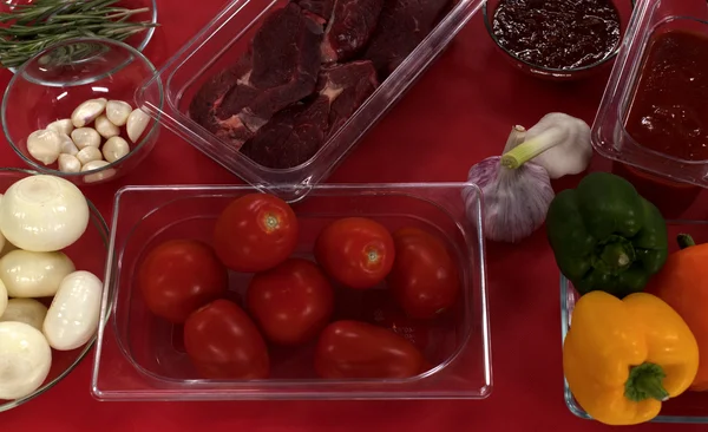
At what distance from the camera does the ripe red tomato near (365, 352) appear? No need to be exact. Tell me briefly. The estimated depth of the ripe red tomato near (365, 352) from the camera is 30 inches.
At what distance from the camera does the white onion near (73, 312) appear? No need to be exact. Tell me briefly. The estimated depth of the white onion near (73, 312) from the camera is 30 inches.
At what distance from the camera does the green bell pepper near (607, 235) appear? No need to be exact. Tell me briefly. The estimated depth of the green bell pepper near (607, 235) from the camera is 30 inches.
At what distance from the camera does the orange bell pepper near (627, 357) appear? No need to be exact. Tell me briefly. The estimated depth of the orange bell pepper near (627, 357) from the camera is 28 inches.
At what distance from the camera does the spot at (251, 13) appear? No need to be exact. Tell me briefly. The estimated depth of the spot at (251, 13) from the camera is 36 inches.
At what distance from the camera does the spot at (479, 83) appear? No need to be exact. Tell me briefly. The estimated depth of the spot at (479, 83) from the camera is 36 inches.
